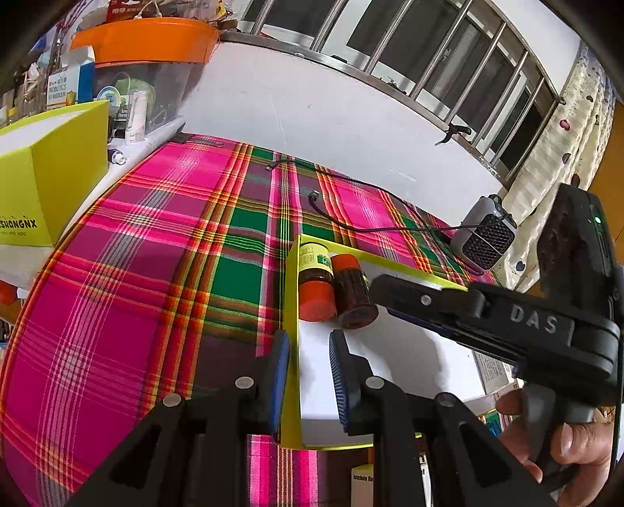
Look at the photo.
[INFO] pixel (196, 389) camera range (cm): 12
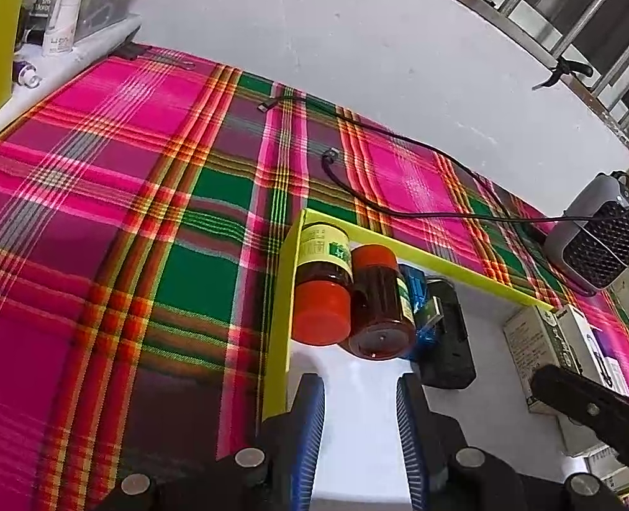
[INFO] pixel (437, 421) camera range (cm): 9
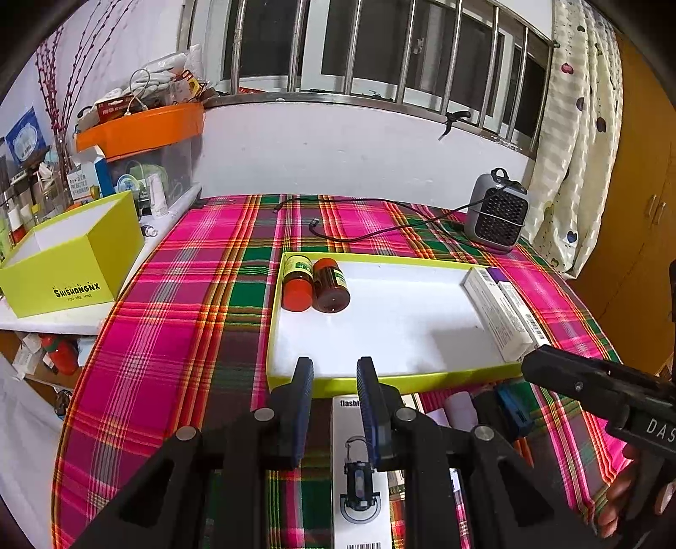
[INFO] pixel (281, 399) camera range (cm): 9
